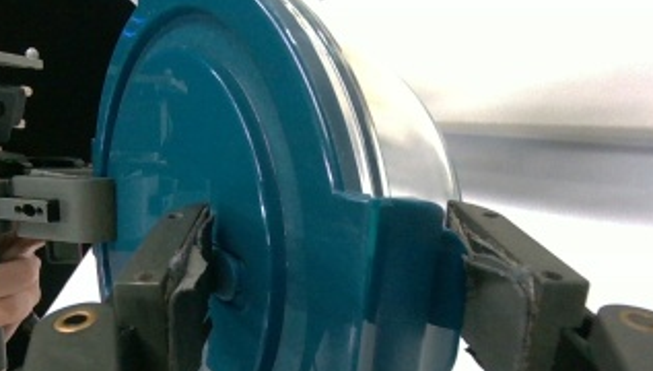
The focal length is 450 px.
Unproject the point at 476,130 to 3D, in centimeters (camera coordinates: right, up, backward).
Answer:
(9.2, 3.3, -28.7)

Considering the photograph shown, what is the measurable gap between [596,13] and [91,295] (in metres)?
0.472

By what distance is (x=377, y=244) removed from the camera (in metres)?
0.065

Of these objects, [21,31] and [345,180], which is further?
[21,31]

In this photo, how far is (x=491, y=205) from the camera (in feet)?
0.850

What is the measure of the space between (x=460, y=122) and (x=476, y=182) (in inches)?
1.65

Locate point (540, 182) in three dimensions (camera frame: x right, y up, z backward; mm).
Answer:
(114, 1, -250)

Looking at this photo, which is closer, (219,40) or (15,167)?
(219,40)

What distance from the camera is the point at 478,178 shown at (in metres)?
0.273

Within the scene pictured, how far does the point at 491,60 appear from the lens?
11.81 inches

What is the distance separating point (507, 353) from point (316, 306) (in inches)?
1.23

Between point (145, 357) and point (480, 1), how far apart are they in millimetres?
342

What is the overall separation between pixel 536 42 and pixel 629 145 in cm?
8.9

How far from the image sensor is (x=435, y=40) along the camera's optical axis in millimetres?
341

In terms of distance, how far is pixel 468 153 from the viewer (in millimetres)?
285

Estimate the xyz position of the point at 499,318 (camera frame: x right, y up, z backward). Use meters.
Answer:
(0.028, -0.022, -0.074)

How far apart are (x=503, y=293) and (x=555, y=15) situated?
27.2 centimetres

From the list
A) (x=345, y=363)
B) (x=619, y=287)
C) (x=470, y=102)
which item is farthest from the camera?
(x=470, y=102)

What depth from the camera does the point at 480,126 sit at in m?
0.282

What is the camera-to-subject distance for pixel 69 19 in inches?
33.00

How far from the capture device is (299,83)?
7.6cm

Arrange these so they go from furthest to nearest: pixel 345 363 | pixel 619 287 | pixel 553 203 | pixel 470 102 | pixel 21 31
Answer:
pixel 21 31
pixel 470 102
pixel 553 203
pixel 619 287
pixel 345 363

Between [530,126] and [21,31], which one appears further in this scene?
[21,31]
